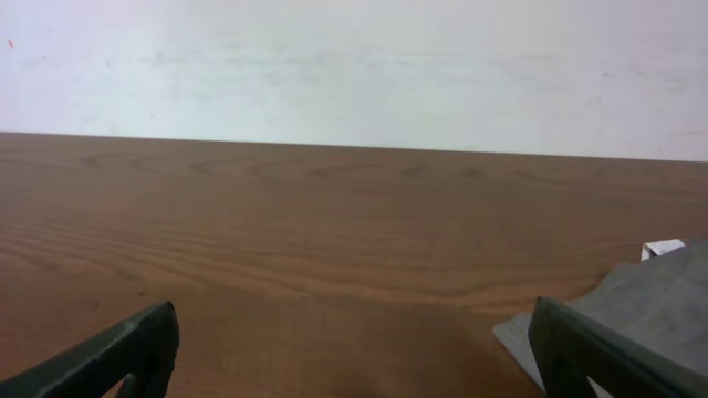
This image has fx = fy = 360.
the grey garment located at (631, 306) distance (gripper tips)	30.1cm
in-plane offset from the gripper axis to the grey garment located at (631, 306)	22.5cm to the right; 12.8cm down
